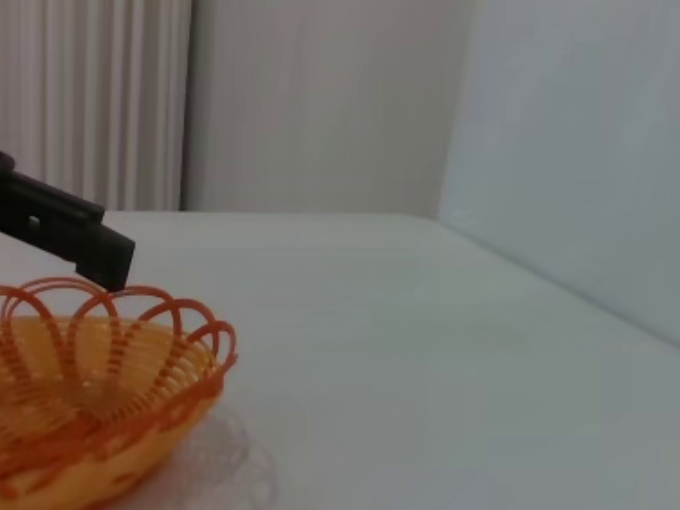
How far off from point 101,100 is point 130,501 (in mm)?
1576

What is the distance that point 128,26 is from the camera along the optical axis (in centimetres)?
187.1

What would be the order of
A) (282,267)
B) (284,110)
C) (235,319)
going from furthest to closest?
(284,110), (282,267), (235,319)

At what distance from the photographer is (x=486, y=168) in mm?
808

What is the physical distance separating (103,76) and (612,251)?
1.352 meters

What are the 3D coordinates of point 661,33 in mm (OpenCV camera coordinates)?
(186, -128, 640)

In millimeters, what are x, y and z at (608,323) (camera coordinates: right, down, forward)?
(161, 41, 648)

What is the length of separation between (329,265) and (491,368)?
0.591 feet

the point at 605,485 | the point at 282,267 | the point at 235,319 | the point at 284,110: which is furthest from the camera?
the point at 284,110

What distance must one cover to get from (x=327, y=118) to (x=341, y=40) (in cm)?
10.3

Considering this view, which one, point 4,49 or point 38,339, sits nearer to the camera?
point 38,339

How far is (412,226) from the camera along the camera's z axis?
834 mm

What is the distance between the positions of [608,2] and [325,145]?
2.611 ft

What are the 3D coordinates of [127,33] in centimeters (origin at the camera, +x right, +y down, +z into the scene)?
(-35.3, -36.7, 187.2)

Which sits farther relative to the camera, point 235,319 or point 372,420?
point 235,319

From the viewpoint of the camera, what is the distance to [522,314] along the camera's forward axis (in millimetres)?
643

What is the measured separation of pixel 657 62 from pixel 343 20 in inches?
31.75

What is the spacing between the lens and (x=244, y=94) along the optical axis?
173.4cm

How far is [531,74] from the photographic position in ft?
2.489

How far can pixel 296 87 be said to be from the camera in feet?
5.066

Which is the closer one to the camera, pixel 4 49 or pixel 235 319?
pixel 235 319

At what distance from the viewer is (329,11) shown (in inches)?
56.93

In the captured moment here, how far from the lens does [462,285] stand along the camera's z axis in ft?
2.260
